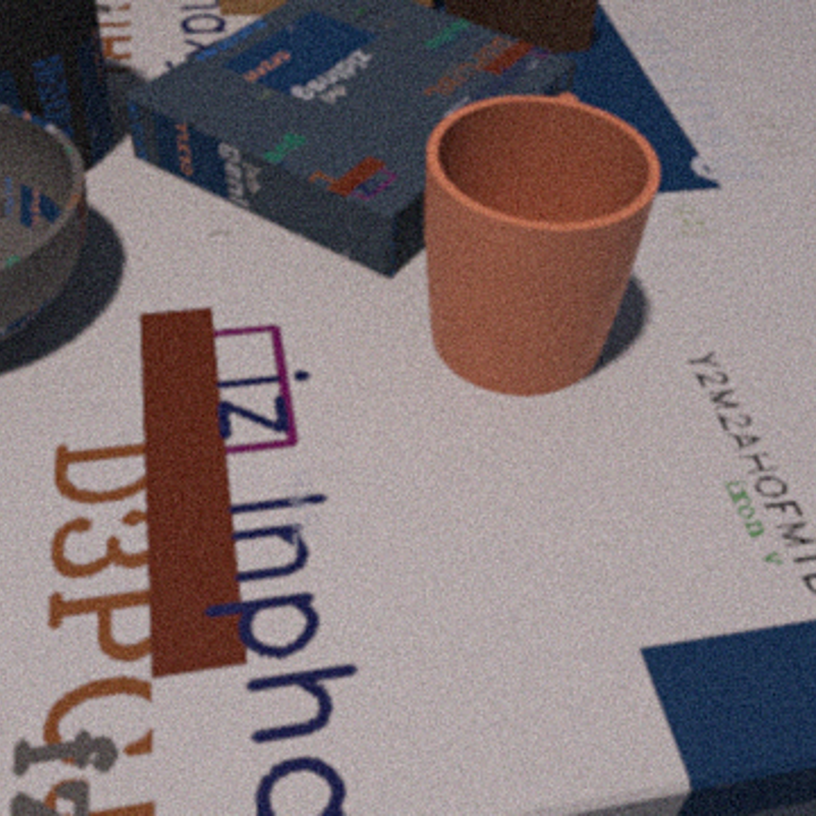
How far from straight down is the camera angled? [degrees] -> 43°
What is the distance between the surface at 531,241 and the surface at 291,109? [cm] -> 15.7 centimetres
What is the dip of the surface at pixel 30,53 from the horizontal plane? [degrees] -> 88°
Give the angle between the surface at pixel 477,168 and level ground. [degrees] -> 87°
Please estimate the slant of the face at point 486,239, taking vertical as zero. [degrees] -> 1°
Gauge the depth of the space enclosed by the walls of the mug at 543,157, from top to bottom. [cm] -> 6.7 centimetres
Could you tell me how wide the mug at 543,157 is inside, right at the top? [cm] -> 6.5 centimetres
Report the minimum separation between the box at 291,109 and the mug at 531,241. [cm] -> 1.9 centimetres
